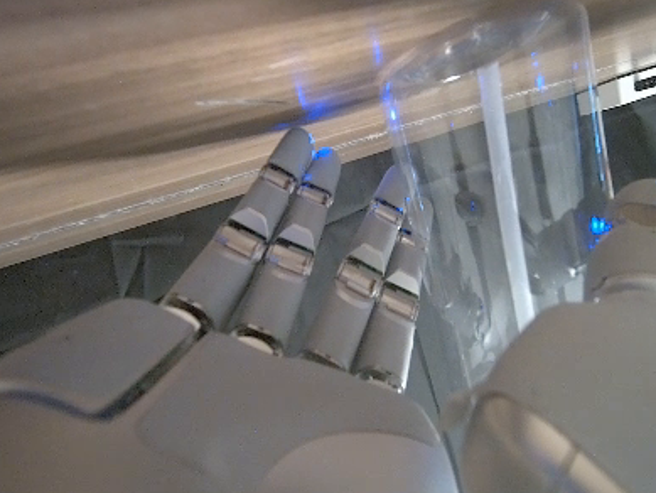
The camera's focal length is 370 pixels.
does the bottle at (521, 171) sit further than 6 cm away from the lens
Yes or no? Yes.
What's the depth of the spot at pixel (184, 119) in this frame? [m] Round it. Approximately 0.12 m.
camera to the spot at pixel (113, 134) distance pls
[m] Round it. Approximately 0.11 m.
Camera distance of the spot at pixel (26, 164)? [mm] Approximately 116 mm.
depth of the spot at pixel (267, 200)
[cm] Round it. Approximately 12 cm.
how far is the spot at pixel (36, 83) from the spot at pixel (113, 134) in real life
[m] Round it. Approximately 0.04 m.
